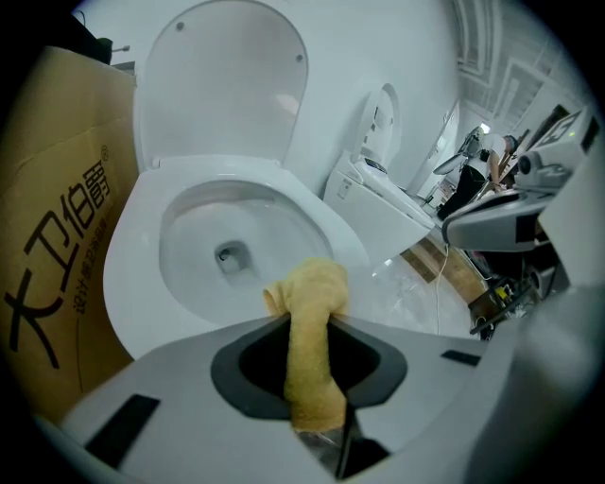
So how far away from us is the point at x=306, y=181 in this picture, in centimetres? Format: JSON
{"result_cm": 82}
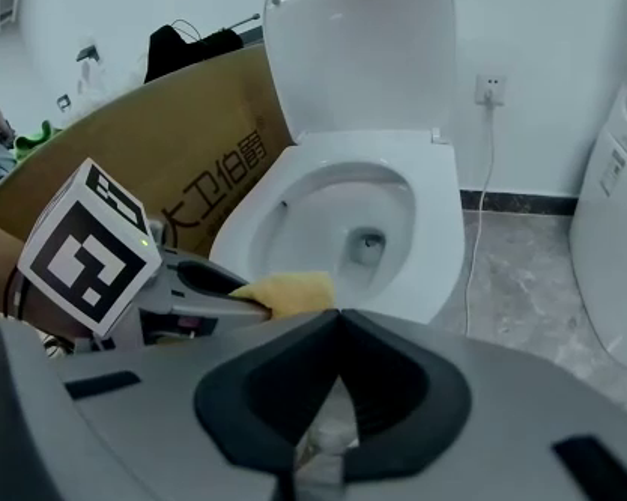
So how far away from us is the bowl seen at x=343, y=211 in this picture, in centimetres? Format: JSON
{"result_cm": 52}
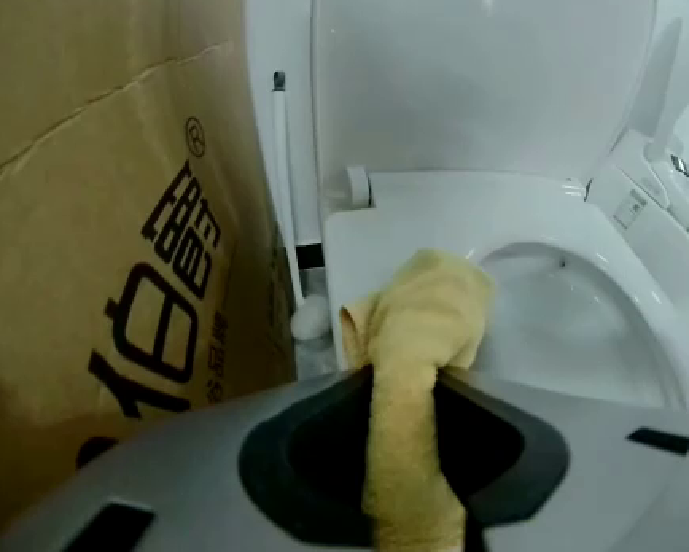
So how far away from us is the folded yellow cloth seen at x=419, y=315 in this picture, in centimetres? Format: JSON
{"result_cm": 10}
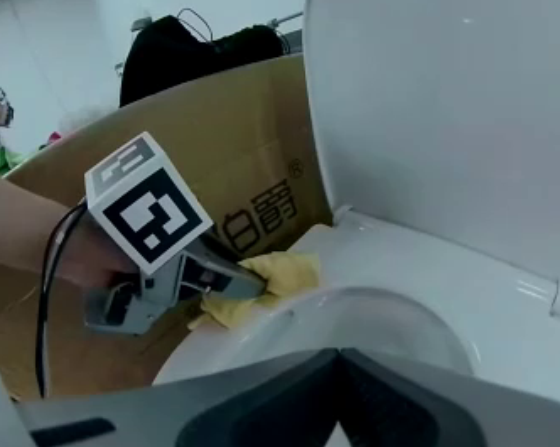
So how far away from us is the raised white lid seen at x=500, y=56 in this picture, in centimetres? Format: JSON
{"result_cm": 13}
